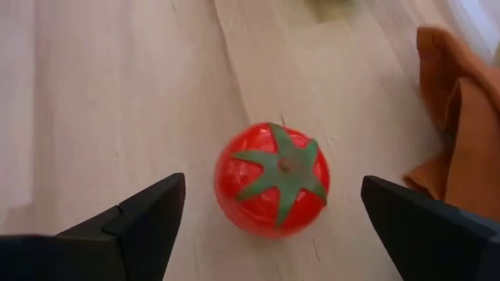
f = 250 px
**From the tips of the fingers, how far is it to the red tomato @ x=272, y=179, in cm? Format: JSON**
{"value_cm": 0.7}

